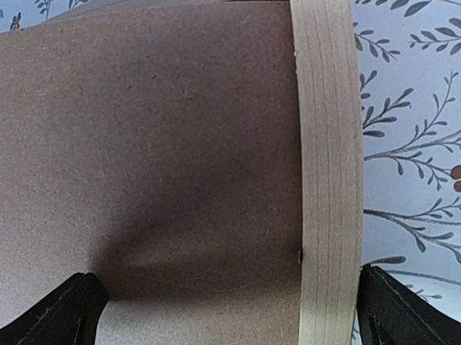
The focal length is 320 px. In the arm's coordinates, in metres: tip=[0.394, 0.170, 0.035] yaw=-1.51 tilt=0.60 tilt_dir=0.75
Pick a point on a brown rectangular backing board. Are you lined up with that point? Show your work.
Brown rectangular backing board: pixel (122, 146)
Where the gripper would land if lowered straight down: (231, 287)
Error right in the image ≈ -0.033 m
Error up in the image ≈ 0.048 m
Image right, in the arm's axes = (cos(yaw), sin(yaw)) = (cos(-1.51), sin(-1.51)) = (0.061, -0.998)
Image up, in the arm's axes = (-sin(yaw), cos(yaw)) = (0.998, 0.061)
Move = error right * image right + error up * image up = -0.033 * (0.061, -0.998) + 0.048 * (0.998, 0.061) = (0.046, 0.036) m
Target = tip + move = (0.394, 0.170) + (0.046, 0.036) = (0.440, 0.206) m
Length of the move = sqrt(0.046^2 + 0.036^2) = 0.058 m
Lined up (within 0.02 m)? 0.058 >= 0.02, so no
